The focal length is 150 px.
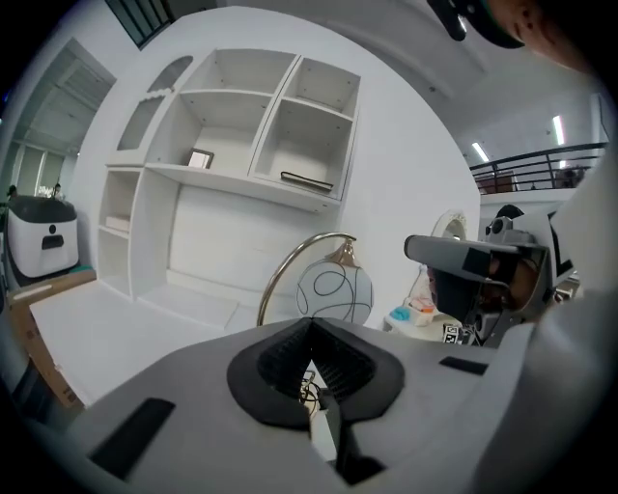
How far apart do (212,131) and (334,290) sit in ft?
2.799

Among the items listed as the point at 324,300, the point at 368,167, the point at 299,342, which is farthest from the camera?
the point at 368,167

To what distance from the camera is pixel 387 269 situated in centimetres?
76.8

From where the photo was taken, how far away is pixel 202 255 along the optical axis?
23.03 inches

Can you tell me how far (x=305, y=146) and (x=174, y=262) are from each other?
0.849 m

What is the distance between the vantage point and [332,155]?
1.905 ft

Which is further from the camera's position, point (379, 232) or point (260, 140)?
point (379, 232)

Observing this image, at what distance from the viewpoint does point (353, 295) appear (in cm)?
18.6

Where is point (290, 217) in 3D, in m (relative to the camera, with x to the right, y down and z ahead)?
(-0.088, -0.133, 0.650)

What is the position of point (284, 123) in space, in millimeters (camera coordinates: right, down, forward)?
(-101, -496, 481)

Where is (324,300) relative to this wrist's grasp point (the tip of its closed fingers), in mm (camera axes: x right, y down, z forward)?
(13, 20, 79)

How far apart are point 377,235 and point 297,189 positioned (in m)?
0.521

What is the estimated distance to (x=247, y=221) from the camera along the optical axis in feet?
2.017

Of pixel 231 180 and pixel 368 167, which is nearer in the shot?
pixel 231 180

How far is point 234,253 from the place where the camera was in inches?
24.25

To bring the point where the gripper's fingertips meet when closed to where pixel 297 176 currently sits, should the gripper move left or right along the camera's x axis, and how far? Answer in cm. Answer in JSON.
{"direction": "left", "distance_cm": 4.0}

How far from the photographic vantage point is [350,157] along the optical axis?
16.45 inches

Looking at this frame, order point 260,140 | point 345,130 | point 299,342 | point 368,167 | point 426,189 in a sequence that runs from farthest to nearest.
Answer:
point 426,189 → point 368,167 → point 345,130 → point 260,140 → point 299,342

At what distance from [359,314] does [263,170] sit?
1.694 feet

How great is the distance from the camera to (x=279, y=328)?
0.277 ft

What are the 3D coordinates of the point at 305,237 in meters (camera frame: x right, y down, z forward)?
(-0.018, -0.041, 0.673)

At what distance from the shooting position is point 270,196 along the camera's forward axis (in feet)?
1.725

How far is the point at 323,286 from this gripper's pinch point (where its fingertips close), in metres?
0.086

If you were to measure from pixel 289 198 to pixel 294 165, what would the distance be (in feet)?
0.790

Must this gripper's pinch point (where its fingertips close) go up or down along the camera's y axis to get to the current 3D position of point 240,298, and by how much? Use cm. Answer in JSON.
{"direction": "down", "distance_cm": 18.9}

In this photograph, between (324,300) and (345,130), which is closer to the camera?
(324,300)

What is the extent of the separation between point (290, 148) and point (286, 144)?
0.027 m
